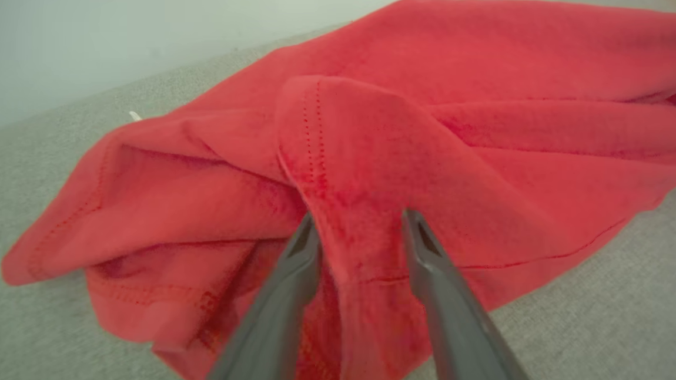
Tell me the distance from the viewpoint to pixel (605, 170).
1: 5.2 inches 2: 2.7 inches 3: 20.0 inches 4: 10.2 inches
1
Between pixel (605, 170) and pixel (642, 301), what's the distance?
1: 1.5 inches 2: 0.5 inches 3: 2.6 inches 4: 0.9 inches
3
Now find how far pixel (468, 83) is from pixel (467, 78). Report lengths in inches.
0.1 inches
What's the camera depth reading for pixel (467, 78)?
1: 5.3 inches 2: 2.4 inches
1
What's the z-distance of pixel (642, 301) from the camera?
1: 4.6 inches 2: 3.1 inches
1
